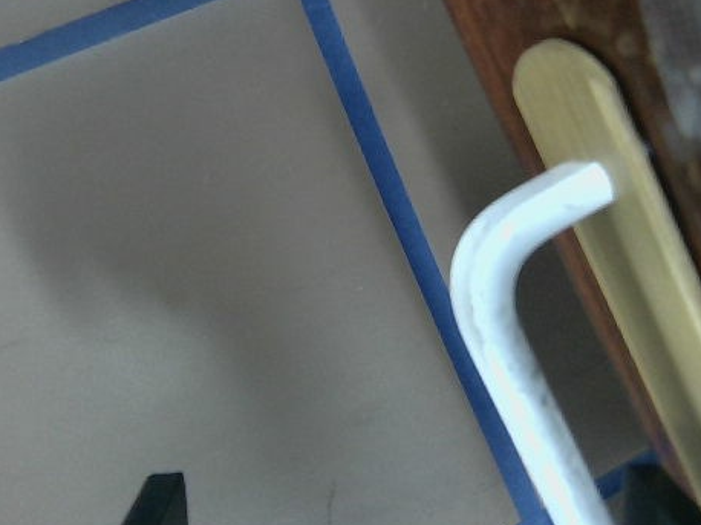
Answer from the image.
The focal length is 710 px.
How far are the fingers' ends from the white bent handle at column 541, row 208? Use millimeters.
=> 74 mm
